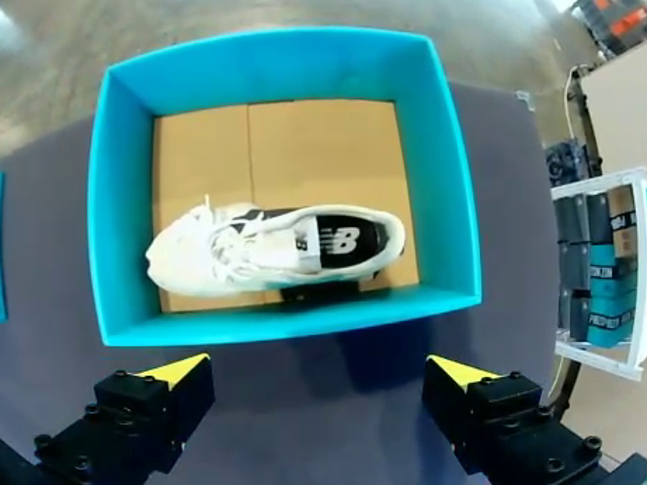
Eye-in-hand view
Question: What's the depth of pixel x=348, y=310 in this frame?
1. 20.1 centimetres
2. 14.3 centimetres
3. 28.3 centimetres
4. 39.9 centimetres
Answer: 3

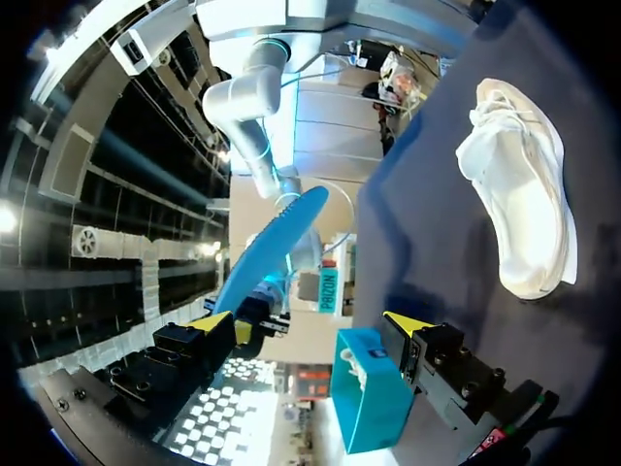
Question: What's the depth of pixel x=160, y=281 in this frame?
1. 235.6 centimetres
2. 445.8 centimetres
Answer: 2

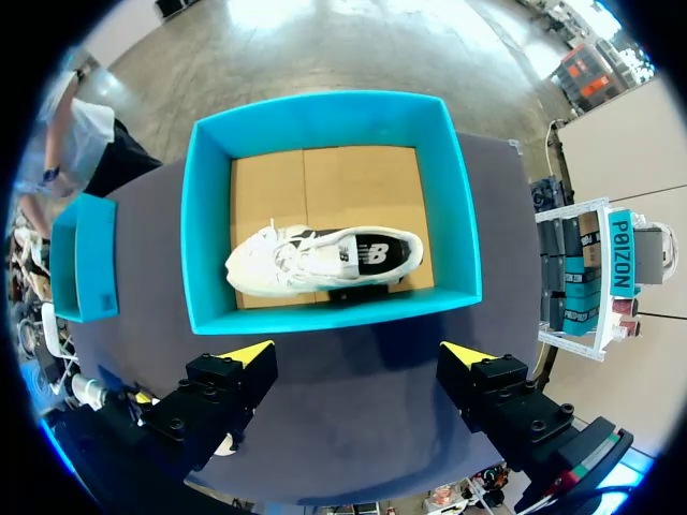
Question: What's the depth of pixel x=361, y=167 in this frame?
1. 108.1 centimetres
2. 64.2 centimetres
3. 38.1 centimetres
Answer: 3

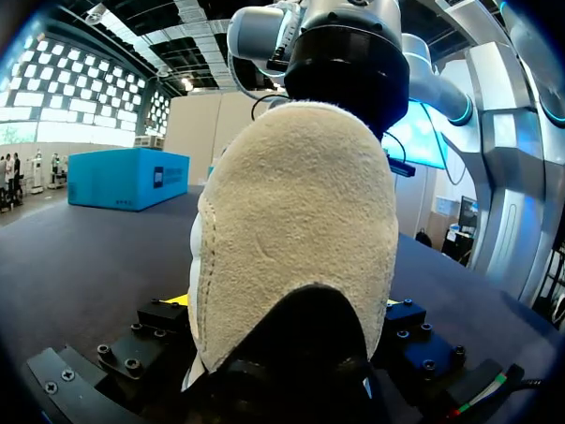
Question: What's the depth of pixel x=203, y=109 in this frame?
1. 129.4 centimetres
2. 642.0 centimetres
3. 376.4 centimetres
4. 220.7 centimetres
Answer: 4

